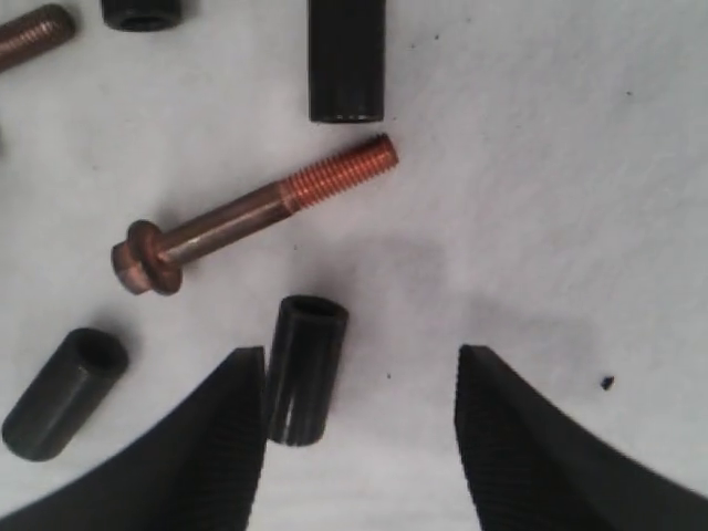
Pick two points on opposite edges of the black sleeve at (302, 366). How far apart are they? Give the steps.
Physical size ≈ 3.7 cm
Edges: (287, 445), (317, 296)
Size in pixels = sqrt((317 - 287)^2 + (445 - 296)^2) = 152 px
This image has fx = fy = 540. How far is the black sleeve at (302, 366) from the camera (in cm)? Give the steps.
Depth = focal length * physical size / size in pixels = 540 * 3.7 / 152 = 13.1 cm
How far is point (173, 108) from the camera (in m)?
0.137
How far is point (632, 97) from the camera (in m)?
0.125
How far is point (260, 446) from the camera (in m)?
0.113
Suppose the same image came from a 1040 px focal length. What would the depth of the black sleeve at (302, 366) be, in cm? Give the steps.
Depth = focal length * physical size / size in pixels = 1040 * 3.7 / 152 = 25.3 cm
